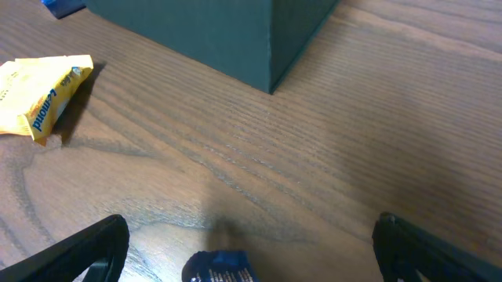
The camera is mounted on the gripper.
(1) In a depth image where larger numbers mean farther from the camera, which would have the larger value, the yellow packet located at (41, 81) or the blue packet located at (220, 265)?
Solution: The yellow packet
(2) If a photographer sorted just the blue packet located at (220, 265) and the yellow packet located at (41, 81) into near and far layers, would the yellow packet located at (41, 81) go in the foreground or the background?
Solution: The background
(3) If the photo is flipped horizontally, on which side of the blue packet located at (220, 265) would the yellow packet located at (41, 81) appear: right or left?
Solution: Right
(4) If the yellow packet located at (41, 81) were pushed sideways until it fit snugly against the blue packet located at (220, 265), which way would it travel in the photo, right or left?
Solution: Right
